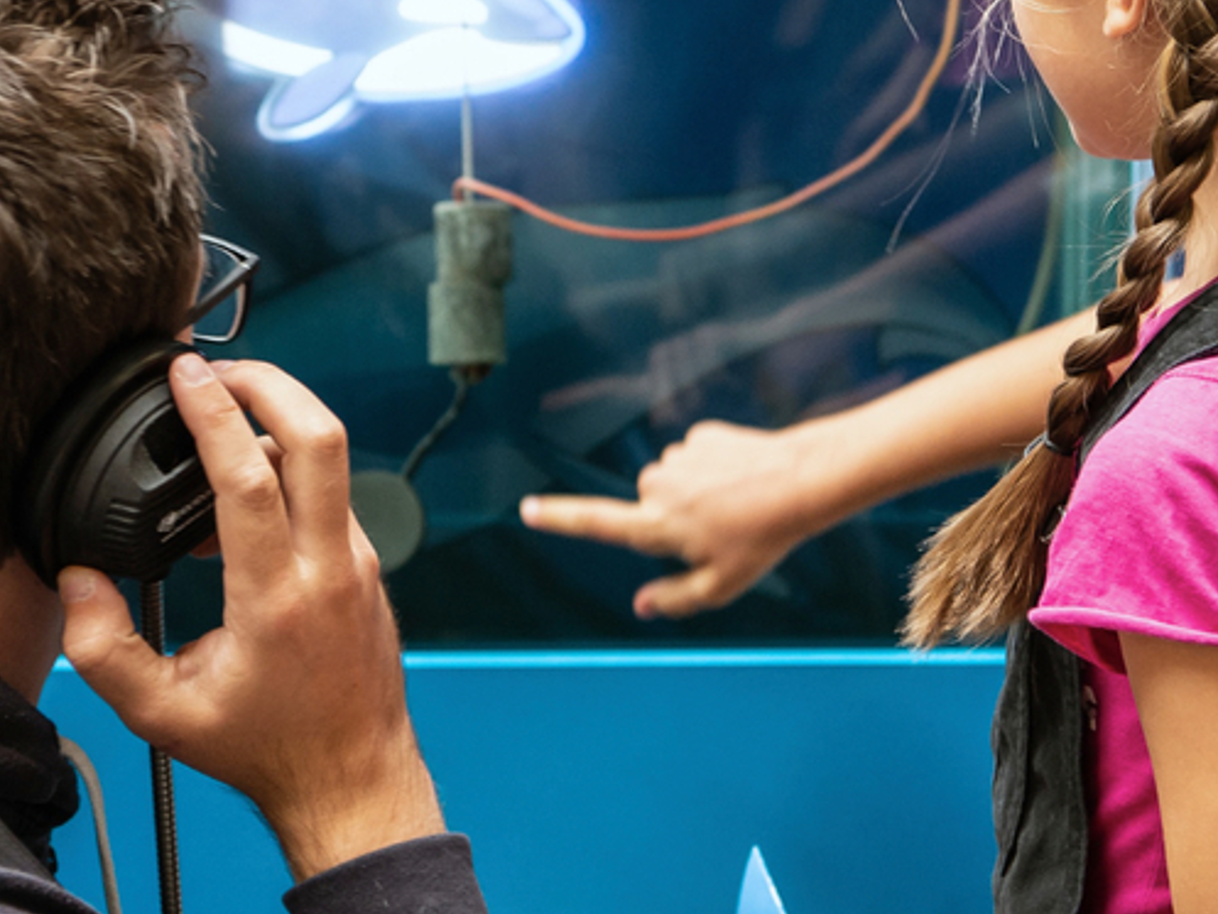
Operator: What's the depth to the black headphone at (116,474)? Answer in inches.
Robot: 38.3
